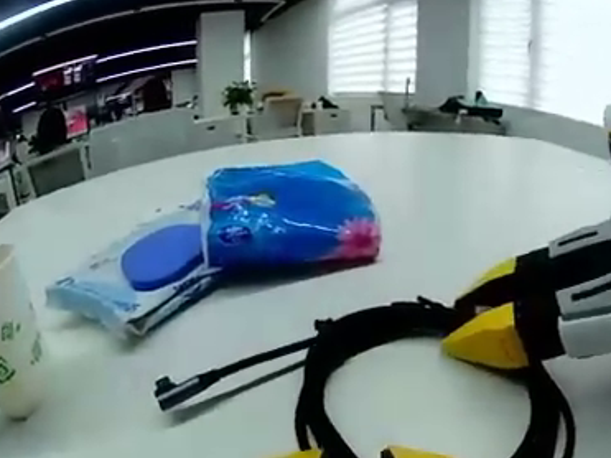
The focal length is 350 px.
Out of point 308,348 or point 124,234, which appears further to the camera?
point 124,234

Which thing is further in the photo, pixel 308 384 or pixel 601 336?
pixel 308 384

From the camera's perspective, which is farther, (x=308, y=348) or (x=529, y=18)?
(x=529, y=18)

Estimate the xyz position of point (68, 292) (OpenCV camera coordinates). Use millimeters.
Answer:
(-177, 36, 212)

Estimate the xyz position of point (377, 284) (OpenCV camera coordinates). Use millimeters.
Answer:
(52, 39, 244)

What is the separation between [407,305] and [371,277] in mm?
63

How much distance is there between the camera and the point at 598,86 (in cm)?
147.1

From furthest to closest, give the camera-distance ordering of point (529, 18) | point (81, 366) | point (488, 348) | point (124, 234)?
point (529, 18) → point (124, 234) → point (81, 366) → point (488, 348)

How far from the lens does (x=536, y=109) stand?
1.97 m

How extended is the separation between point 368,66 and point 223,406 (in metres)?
4.30

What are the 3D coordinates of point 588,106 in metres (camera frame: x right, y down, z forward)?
(1.702, -0.888, 1.573)

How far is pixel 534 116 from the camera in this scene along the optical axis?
196.5 centimetres

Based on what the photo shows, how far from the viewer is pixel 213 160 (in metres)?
0.82

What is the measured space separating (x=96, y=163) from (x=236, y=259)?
4.347ft

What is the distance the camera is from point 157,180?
2.182ft

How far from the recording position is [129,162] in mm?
1322

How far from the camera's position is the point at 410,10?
3030mm

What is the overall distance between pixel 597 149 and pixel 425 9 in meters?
2.14

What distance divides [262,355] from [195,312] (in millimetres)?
76

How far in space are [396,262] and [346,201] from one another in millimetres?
64

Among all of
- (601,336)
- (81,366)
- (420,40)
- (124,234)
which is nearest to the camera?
(601,336)

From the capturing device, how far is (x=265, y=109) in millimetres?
3041

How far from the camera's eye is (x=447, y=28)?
2.60 meters
